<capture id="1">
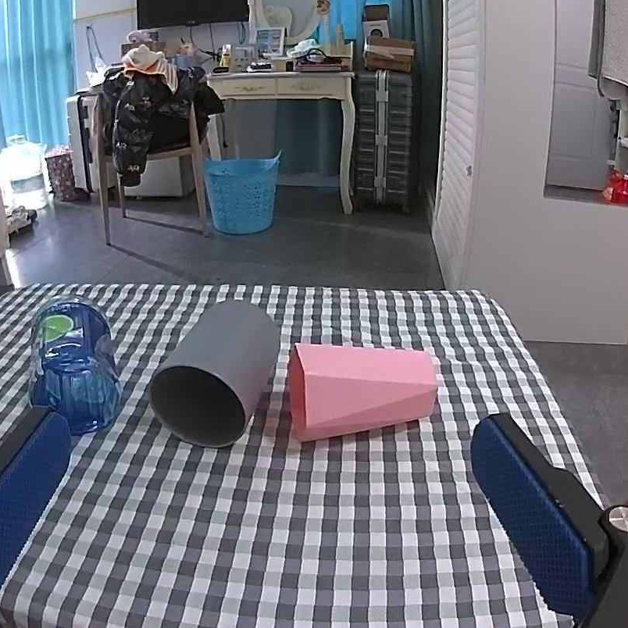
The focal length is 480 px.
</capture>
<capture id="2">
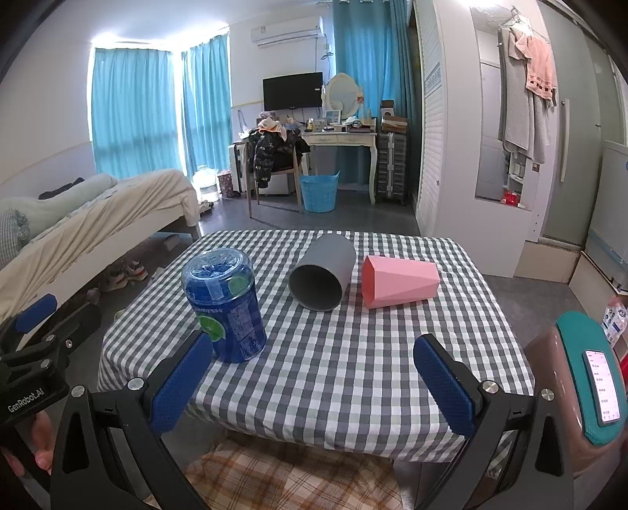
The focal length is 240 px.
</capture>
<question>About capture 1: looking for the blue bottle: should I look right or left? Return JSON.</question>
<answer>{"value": "left"}</answer>
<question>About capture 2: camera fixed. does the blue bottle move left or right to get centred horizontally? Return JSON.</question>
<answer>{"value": "right"}</answer>
